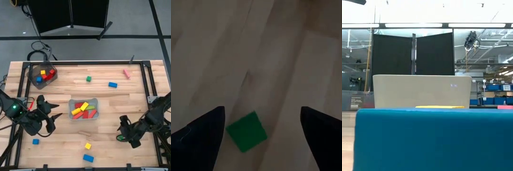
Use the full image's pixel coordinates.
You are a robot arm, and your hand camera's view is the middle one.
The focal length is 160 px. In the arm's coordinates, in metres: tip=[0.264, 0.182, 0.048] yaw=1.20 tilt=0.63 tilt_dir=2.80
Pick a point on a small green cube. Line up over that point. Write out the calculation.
Small green cube: pixel (246, 131)
Spot straight below the gripper: (260, 118)
Offset right in the image ~ -0.015 m
Offset up in the image ~ -0.013 m
Image right, in the arm's axes = (cos(yaw), sin(yaw)) = (cos(1.20), sin(1.20)) = (0.362, 0.932)
Image up, in the arm's axes = (-sin(yaw), cos(yaw)) = (-0.932, 0.362)
Move = offset right * image right + offset up * image up = -0.015 * (0.362, 0.932) + (-0.013) * (-0.932, 0.362) = (0.007, -0.019) m
New position = tip + move = (0.264, 0.182) + (0.007, -0.019) = (0.271, 0.163) m
Distance to move = sqrt(0.007**2 + (-0.019)**2) = 0.02025 m
Lined up before moving (within 0.02 m)? 0.02025 >= 0.02, so no
